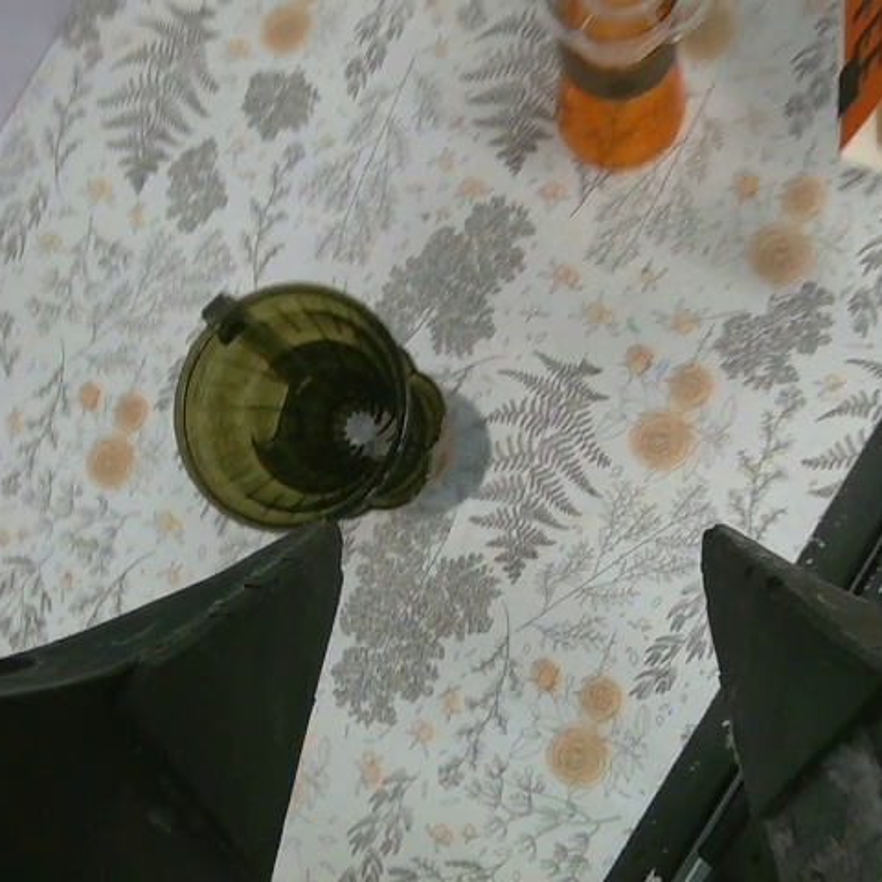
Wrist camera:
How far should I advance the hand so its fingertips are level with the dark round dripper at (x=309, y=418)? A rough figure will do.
approx. 163 millimeters
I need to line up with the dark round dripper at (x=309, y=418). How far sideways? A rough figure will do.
left by 109 millimeters
